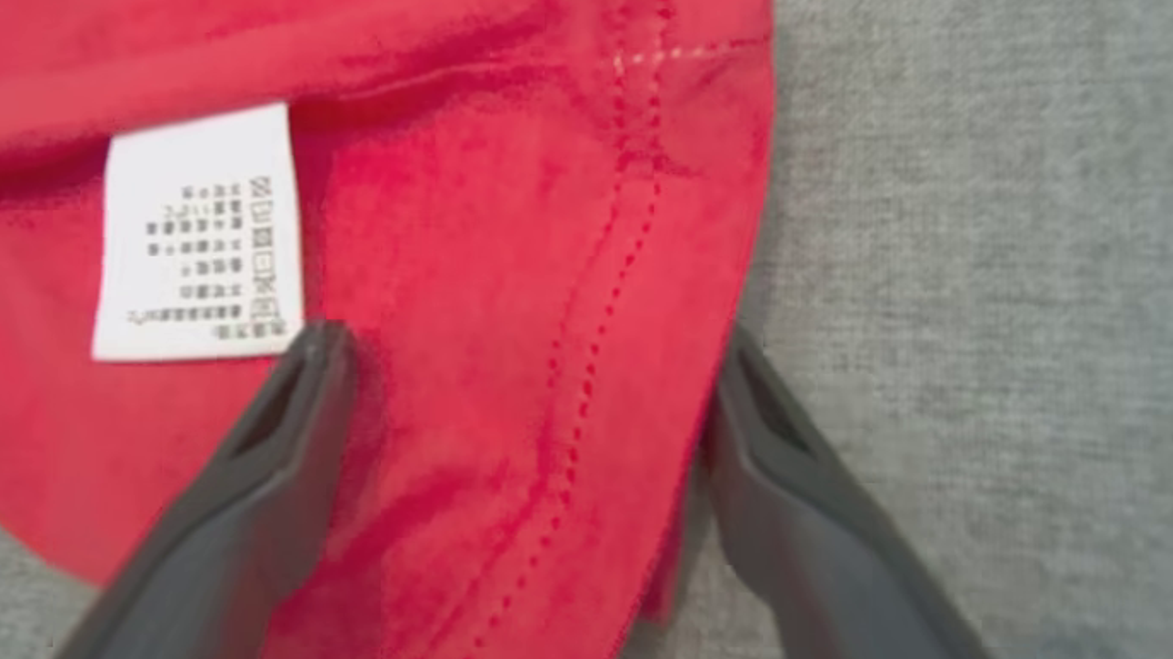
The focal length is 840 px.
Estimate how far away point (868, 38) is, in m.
0.104
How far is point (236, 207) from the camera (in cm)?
11.2
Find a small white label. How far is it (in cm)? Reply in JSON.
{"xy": [197, 301], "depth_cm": 11.2}
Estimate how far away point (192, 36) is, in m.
0.133
